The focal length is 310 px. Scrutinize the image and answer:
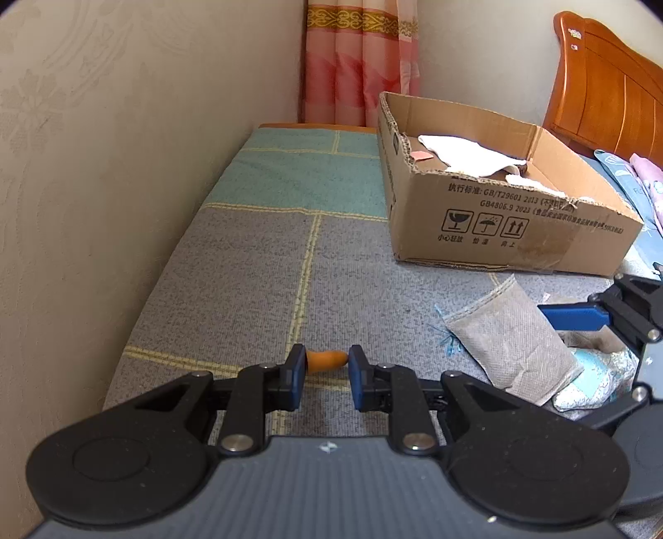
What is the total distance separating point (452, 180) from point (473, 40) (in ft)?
3.76

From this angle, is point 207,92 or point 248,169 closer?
point 207,92

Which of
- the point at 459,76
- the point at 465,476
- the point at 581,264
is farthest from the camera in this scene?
the point at 459,76

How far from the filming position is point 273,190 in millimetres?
289

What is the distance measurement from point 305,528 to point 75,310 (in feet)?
0.59

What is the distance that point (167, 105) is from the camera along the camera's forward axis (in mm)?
200

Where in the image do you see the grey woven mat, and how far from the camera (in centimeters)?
[249, 290], 20.5 centimeters

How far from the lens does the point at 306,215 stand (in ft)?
0.86

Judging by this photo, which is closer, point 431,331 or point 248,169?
point 431,331

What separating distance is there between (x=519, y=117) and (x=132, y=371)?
1442 mm

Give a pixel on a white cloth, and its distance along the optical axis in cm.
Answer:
(464,151), 32.6 cm

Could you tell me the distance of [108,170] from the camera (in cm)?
15.4

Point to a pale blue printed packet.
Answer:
(597,377)

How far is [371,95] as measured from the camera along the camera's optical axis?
697 mm

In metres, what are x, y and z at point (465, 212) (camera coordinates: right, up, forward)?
(0.091, 0.044, 0.187)

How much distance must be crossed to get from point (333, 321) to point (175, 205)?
176mm

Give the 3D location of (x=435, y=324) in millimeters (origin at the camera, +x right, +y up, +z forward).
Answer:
(70, -29, 192)

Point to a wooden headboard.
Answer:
[605,83]

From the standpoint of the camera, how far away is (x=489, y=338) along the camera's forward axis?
170 millimetres

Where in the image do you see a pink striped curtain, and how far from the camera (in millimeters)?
(361,62), 635 millimeters

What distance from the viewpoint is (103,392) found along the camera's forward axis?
16.0cm

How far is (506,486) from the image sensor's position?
3.9 centimetres
